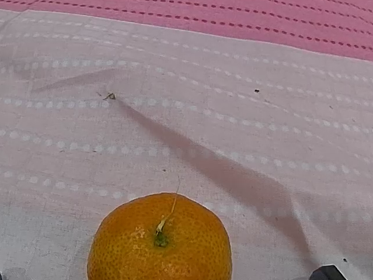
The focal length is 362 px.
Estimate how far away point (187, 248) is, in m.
0.091
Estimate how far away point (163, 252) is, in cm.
9.0
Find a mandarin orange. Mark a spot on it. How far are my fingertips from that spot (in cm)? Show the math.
Where the fingertips would meet: pixel (155, 262), depth: about 12.9 cm
Mandarin orange: pixel (160, 264), depth: about 8.9 cm
Forward = object depth - fingertip depth = 8.9 - 12.9 = -4.0 cm
Right of the fingertips: about 0.1 cm
Down from the fingertips: about -1.1 cm
Straight-line distance = sqrt(forward^2 + right^2 + down^2) = sqrt((-4.0)^2 + 0.1^2 + (-1.1)^2) = 4.1 cm
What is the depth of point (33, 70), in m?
0.167
